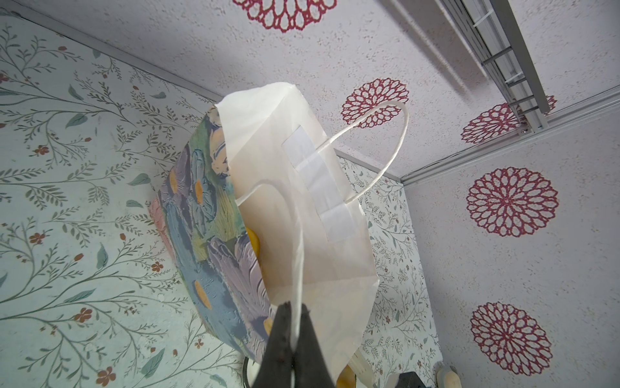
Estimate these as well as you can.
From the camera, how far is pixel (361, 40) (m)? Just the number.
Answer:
0.430
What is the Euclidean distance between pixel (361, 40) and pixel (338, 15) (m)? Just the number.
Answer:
0.072
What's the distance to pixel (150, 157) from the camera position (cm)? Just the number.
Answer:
37.7
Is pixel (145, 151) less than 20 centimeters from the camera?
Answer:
No.
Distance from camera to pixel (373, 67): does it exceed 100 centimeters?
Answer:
No.
